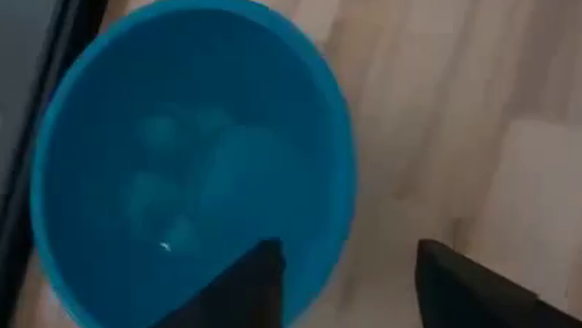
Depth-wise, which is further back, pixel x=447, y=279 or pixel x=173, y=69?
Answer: pixel x=173, y=69
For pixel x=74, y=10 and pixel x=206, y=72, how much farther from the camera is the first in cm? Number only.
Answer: 6.9
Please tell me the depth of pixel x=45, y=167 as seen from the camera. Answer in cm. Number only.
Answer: 22.0
